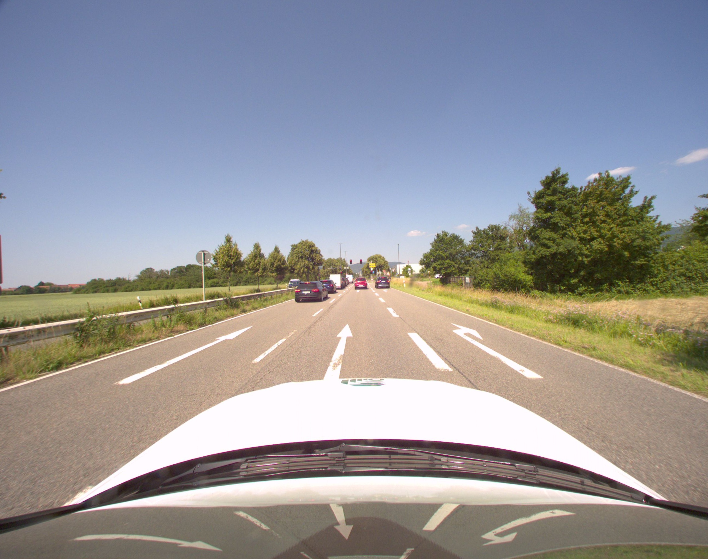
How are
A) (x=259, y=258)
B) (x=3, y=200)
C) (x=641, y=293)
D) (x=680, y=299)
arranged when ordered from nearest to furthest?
(x=3, y=200) → (x=680, y=299) → (x=641, y=293) → (x=259, y=258)

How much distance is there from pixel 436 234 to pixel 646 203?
84.4ft

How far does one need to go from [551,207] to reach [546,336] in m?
20.8

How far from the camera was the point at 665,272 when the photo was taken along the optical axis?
2193 cm

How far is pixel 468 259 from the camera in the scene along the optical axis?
143 feet

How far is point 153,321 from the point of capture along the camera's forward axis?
7473mm

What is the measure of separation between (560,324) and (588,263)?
730 inches

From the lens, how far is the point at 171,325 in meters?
7.92

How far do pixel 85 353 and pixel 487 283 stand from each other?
103ft

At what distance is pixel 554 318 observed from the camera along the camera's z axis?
871 centimetres

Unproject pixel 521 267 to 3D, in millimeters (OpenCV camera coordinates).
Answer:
(14232, -857, 23155)

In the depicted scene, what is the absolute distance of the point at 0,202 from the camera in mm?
12418

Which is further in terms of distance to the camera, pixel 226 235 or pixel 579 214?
pixel 226 235

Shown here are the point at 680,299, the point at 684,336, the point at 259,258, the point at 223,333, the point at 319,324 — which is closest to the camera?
the point at 684,336

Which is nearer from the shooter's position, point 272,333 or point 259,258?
point 272,333

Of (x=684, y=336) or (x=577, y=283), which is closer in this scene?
(x=684, y=336)

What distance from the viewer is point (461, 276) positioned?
3849 cm

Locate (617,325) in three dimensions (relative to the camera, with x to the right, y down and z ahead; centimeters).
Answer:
(656, 119, 673)

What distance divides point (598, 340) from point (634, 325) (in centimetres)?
162

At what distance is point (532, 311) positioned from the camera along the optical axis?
33.5 feet

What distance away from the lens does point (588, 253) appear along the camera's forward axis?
2069 centimetres

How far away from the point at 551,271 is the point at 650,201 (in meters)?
8.54

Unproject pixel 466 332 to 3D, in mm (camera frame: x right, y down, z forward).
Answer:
(2881, 1454, 7113)
